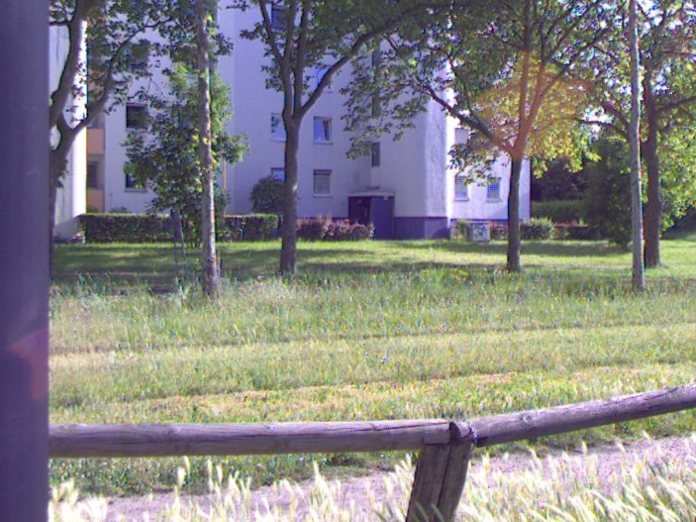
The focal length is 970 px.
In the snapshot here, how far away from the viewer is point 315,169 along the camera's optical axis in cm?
5305

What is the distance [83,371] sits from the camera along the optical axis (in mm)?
7999

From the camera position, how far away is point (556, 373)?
27.9ft

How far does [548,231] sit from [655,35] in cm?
2606

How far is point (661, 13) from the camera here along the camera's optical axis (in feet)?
104

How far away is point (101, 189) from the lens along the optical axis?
45.9 metres

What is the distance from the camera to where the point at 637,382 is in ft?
25.1

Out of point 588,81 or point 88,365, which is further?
point 588,81

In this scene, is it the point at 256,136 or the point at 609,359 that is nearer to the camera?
the point at 609,359

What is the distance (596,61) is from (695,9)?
410cm

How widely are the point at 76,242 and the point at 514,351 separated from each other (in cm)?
2675

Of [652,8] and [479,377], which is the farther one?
[652,8]

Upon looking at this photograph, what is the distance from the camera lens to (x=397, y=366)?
8.92m

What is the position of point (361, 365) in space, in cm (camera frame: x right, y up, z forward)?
(13, -91, 893)

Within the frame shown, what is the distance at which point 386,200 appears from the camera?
2064 inches

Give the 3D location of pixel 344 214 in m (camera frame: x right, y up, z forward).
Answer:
(-0.19, 2.48, 53.82)

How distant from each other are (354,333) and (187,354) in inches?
122

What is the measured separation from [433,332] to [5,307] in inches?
240

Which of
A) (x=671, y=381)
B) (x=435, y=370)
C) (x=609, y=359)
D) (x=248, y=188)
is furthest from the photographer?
(x=248, y=188)

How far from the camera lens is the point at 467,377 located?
8.33m

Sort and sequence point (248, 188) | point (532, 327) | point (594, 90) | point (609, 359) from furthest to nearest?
point (248, 188) > point (594, 90) > point (532, 327) > point (609, 359)

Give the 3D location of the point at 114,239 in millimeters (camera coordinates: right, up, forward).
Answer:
(-8592, 767, 35925)

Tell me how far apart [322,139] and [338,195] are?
122 inches
